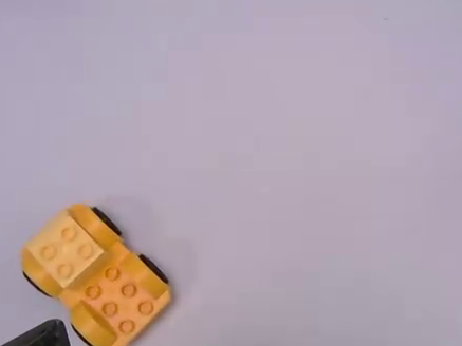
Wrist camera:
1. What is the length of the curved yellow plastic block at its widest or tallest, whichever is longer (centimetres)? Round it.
approximately 9 cm
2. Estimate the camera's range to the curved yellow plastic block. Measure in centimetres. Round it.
approximately 25 cm
